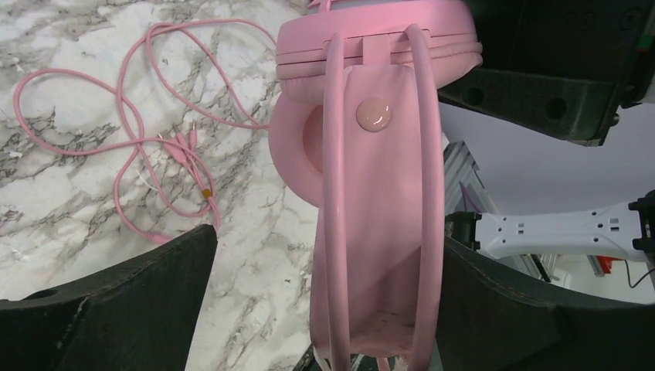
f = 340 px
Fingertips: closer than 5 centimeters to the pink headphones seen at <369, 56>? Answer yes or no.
no
